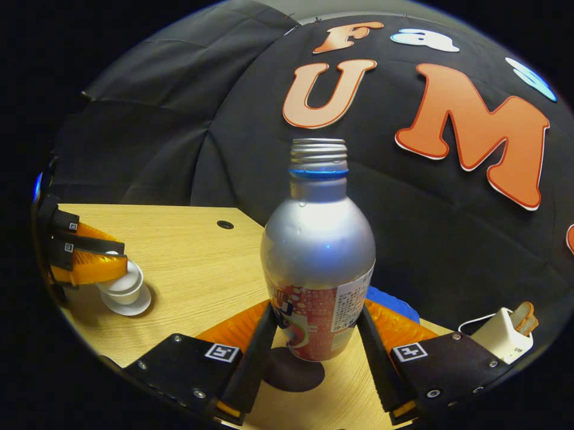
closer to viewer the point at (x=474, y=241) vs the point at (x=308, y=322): the point at (x=308, y=322)
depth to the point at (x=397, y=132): 311 mm
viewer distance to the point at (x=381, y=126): 335 mm
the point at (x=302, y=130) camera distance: 467 mm
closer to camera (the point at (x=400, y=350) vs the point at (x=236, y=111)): the point at (x=400, y=350)
